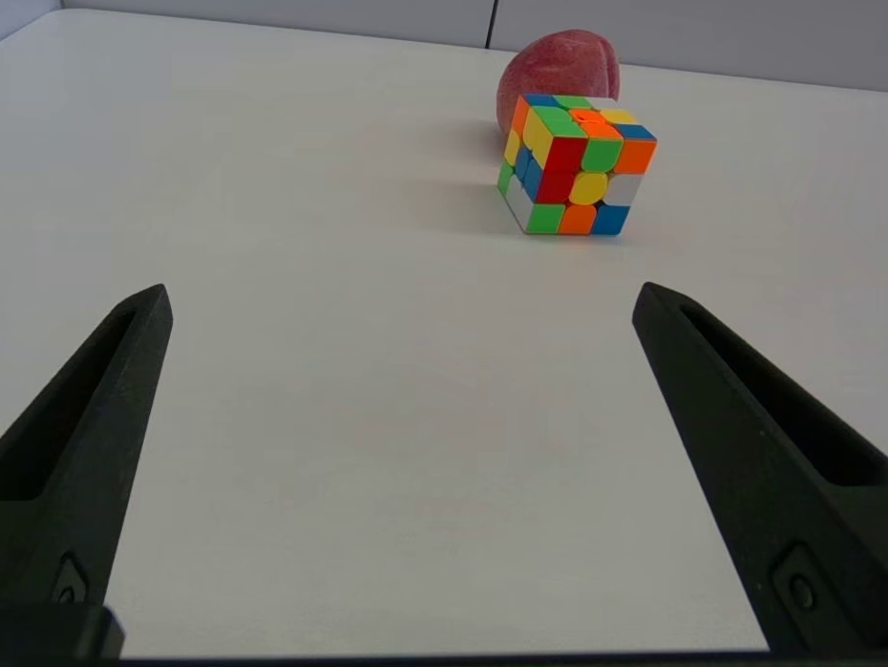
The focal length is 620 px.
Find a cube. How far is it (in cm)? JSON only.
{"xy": [581, 147], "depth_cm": 30.3}
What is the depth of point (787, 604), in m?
0.077
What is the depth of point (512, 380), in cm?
24.6
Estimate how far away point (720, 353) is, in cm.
10.0
